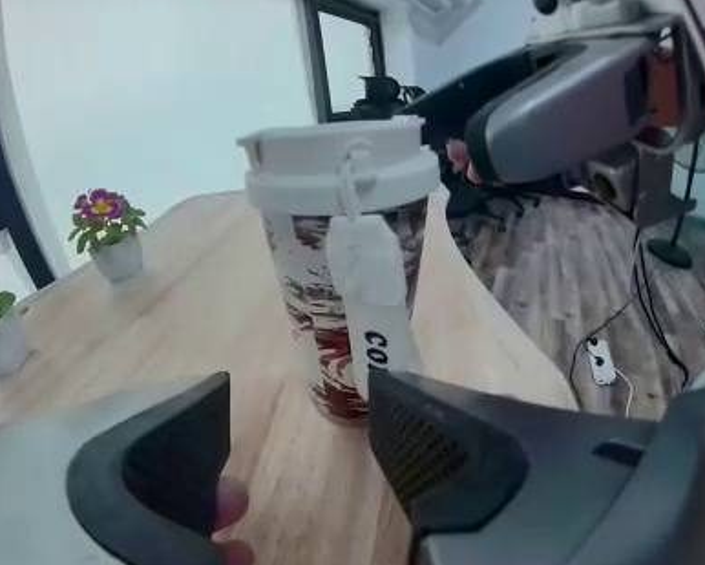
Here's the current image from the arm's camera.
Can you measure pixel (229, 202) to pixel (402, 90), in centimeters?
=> It's about 184.6 centimeters.
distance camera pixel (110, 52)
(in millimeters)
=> It's about 550 millimeters away.
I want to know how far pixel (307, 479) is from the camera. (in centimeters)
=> Roughly 16.5 centimeters.
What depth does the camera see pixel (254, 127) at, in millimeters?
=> Roughly 1228 millimeters.
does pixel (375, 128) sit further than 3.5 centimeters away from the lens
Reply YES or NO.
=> YES
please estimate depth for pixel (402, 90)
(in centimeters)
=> Approximately 183.5 centimeters.
